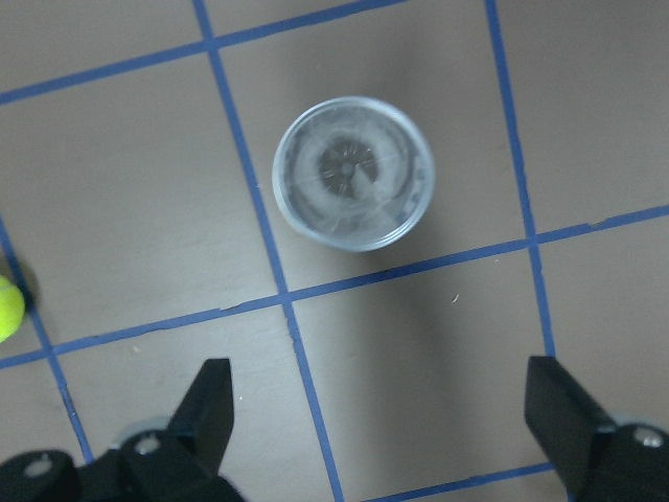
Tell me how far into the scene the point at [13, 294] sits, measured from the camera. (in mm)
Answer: It's 436 millimetres away.
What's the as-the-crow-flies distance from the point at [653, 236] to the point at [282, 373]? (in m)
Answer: I'd say 0.377 metres.
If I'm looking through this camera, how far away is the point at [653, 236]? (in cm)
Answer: Roughly 45.9 centimetres.
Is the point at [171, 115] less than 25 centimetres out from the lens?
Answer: no
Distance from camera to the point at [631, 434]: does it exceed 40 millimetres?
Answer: yes
